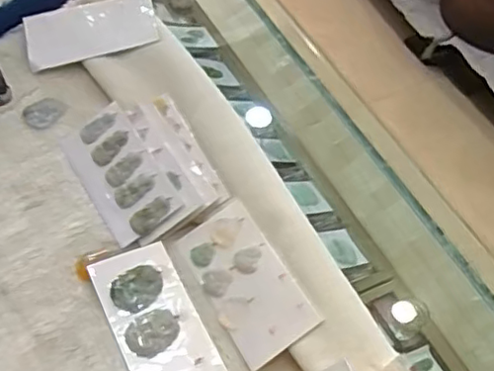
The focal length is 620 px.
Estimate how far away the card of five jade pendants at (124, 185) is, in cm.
65.0
